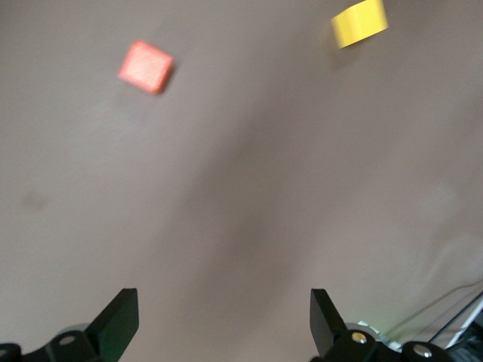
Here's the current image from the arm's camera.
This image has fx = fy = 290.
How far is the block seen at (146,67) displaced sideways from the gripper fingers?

left: 0.121 meters

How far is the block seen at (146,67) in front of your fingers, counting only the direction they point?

roughly 0.246 meters

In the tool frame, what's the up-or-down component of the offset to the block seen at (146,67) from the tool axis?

up: 0.199 meters

